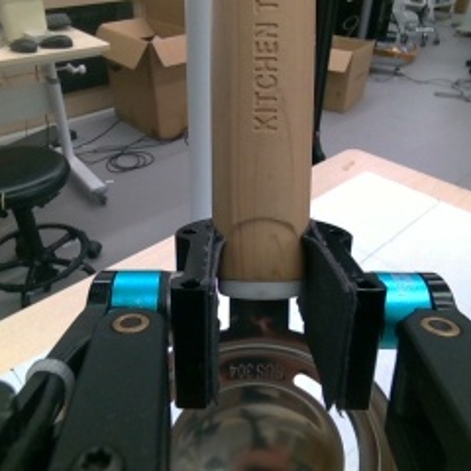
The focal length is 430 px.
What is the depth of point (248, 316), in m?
0.103
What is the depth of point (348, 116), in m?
2.704
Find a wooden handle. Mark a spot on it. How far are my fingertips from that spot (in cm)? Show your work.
Where the fingertips would meet: pixel (257, 259), depth ≈ 11.2 cm
Wooden handle: pixel (261, 28), depth ≈ 9.3 cm
Ahead = object depth - fingertip depth = 9.3 - 11.2 = -1.9 cm
Right of the fingertips ≈ -0.1 cm
Down from the fingertips ≈ -5.2 cm
Straight-line distance = √(ahead² + right² + down²) = √((-1.9)² + (-0.1)² + (-5.2)²) = 5.5 cm
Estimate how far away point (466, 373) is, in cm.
5.8
